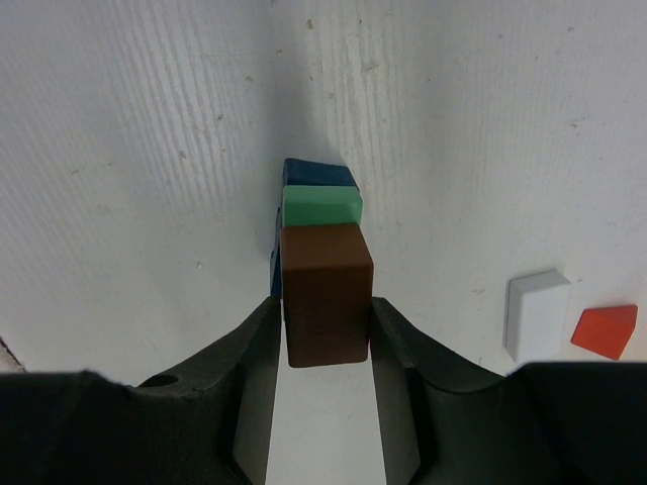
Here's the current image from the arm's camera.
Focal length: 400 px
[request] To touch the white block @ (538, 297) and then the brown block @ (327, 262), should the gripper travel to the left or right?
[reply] left
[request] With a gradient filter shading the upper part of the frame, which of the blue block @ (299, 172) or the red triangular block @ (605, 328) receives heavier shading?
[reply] the blue block
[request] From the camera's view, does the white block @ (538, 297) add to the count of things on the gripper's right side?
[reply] yes
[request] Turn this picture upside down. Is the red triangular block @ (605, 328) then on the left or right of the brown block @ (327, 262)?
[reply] left
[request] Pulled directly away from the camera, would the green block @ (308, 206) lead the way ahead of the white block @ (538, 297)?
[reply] no
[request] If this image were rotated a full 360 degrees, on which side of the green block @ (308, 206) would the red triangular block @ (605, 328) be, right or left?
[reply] right
